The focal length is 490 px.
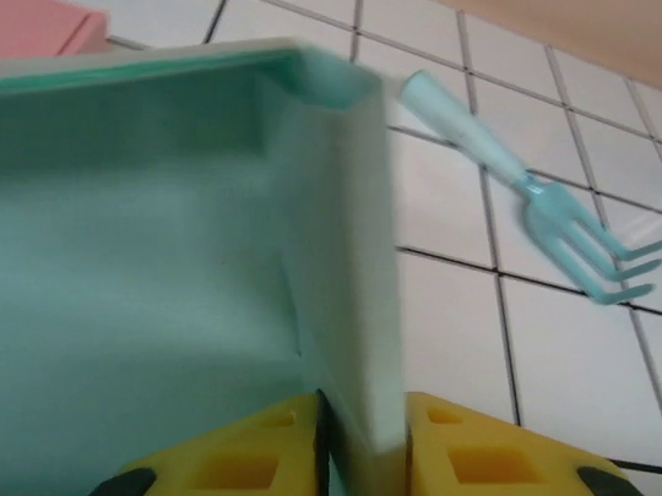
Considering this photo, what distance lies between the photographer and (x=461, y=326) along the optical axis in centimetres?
25.5

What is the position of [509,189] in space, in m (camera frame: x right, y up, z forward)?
(0.124, 0.041, 0.329)

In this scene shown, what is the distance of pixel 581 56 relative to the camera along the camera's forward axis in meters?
0.488

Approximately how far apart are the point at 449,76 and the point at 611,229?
0.562 feet

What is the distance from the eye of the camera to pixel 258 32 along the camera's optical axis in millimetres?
339

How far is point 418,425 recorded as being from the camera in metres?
0.075

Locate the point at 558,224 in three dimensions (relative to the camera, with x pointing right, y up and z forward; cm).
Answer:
(15.2, 1.6, 31.5)

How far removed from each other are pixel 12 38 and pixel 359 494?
23.3 cm

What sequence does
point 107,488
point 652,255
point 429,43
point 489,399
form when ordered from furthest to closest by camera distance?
1. point 429,43
2. point 652,255
3. point 489,399
4. point 107,488

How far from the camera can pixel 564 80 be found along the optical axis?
1.460ft

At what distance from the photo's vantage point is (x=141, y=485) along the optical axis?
0.202 feet

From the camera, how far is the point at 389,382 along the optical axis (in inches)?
2.72

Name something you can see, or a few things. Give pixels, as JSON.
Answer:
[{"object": "box", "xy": [123, 250]}]

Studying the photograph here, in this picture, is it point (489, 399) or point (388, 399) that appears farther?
point (489, 399)

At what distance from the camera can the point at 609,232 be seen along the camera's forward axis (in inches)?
13.31

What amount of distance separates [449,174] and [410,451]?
268 millimetres

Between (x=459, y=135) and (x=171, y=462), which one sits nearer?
(x=171, y=462)

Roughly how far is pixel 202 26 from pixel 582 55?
39.2 cm
